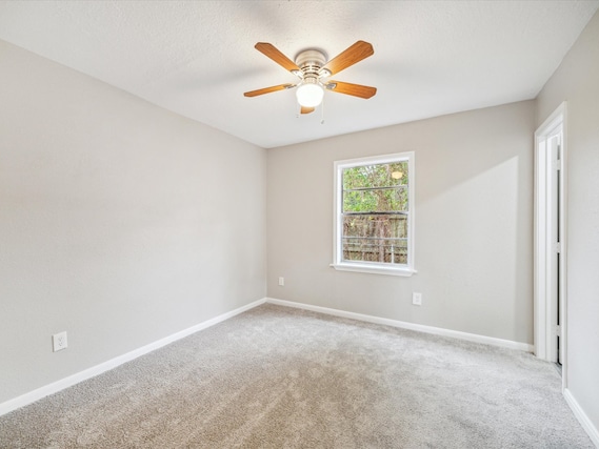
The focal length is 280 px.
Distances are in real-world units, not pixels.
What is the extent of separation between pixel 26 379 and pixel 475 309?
3924mm

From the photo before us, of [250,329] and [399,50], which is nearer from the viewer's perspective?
[399,50]

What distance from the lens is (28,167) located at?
185 centimetres

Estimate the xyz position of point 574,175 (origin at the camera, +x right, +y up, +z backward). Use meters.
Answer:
(1.81, 0.33, -1.94)

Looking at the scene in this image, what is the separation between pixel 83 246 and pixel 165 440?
1.55 meters

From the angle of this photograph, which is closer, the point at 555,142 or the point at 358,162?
the point at 555,142

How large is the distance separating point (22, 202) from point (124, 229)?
73 centimetres

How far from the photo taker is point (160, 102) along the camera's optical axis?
267 cm

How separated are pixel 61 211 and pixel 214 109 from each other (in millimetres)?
1667

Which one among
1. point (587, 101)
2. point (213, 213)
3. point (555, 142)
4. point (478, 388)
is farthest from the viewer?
point (213, 213)

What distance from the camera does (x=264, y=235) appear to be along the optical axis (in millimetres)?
4359

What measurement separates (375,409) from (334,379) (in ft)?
1.41

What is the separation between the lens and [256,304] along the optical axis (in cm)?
415

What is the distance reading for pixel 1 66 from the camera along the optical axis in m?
1.72

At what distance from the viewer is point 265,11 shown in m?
1.57

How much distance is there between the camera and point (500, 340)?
2.92 m

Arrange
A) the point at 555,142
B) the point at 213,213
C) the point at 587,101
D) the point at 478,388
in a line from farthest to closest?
the point at 213,213, the point at 555,142, the point at 478,388, the point at 587,101

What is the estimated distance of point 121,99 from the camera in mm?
2411

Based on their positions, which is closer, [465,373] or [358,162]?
[465,373]

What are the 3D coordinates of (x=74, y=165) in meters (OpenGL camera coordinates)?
(-1.77, 0.46, -2.09)

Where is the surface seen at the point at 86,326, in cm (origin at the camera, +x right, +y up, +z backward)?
(-173, -83, -216)

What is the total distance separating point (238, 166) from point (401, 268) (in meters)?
2.52

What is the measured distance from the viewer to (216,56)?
76.8 inches
